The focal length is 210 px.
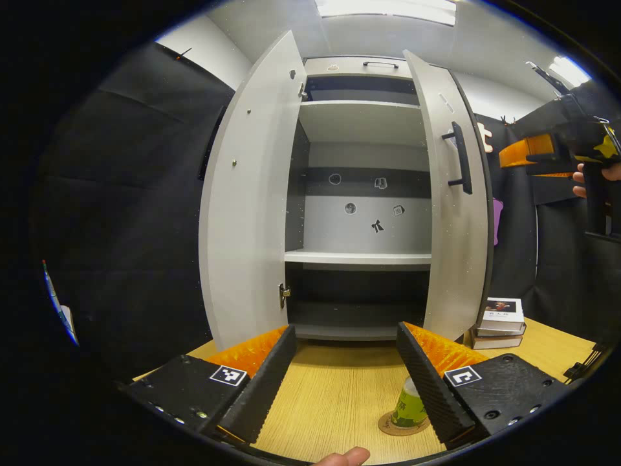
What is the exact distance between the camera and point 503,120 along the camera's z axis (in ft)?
2.273

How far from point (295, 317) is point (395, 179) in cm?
57.9

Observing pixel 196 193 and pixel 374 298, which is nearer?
pixel 374 298

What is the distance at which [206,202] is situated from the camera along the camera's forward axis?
180mm

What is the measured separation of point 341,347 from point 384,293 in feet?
0.829

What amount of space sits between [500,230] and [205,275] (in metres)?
1.235

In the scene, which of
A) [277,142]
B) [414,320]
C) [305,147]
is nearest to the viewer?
[277,142]

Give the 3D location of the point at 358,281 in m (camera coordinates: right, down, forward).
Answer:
(0.152, 0.179, 0.652)

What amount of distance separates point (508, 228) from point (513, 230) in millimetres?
37

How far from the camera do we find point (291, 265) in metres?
0.509

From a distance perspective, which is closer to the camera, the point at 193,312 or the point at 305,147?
the point at 305,147

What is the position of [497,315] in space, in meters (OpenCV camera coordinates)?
(0.534, 0.286, 0.384)

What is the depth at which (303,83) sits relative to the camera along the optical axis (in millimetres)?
436

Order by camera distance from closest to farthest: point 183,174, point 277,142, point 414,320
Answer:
point 277,142
point 414,320
point 183,174

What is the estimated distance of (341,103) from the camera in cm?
44.0

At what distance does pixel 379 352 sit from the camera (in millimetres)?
487

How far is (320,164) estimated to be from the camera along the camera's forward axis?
686 millimetres

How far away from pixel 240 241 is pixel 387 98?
27.46 inches

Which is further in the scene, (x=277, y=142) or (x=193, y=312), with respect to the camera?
(x=193, y=312)

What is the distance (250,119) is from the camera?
0.770 ft

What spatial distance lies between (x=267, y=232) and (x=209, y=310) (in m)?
0.186

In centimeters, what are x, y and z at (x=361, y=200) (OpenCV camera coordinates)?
(16.5, -12.0, 66.5)

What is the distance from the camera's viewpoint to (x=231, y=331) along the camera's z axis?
205 millimetres
